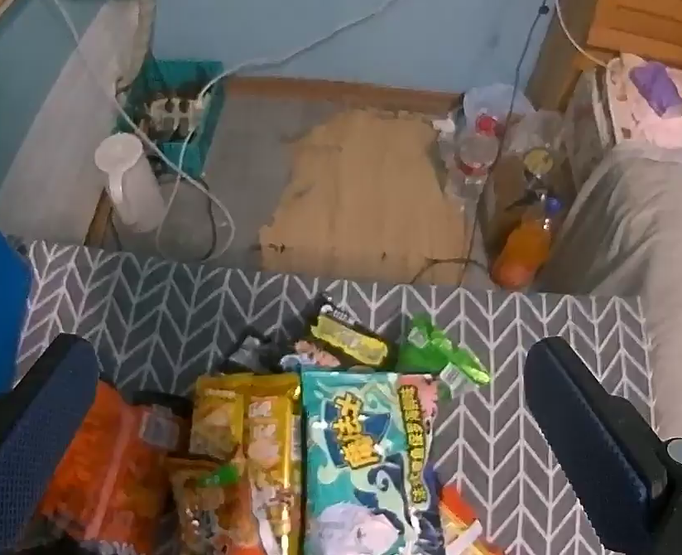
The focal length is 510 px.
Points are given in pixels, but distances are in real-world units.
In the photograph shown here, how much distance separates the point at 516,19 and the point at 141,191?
3.572 ft

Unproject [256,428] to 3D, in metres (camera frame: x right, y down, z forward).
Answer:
(-0.058, 0.109, 0.352)

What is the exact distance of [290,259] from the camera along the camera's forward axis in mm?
1270

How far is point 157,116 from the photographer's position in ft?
4.345

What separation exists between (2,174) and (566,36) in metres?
1.334

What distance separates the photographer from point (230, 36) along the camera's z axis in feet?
4.345

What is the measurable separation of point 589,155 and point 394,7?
64.0 cm

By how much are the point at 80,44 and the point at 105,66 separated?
5.72 inches

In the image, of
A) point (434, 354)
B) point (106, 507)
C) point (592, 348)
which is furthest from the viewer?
point (592, 348)

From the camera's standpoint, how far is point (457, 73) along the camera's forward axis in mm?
1398

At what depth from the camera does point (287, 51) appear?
4.500ft

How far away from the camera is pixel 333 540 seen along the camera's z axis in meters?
0.304

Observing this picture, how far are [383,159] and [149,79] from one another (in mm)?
738

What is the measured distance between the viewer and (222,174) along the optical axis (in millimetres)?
1372

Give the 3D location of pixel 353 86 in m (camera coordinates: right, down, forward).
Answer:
(0.042, -0.573, 1.466)

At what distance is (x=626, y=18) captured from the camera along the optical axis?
37.11 inches

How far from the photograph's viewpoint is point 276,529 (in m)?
0.321

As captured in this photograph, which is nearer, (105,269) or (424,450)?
(424,450)

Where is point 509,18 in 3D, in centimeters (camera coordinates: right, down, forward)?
(47.2, -68.5, 120.8)

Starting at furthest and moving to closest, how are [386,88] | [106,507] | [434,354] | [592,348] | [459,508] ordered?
[386,88] > [592,348] > [434,354] > [459,508] > [106,507]

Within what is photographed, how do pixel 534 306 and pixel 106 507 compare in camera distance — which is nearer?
pixel 106 507

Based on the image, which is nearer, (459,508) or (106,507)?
(106,507)

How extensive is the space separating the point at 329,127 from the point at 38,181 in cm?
84.7
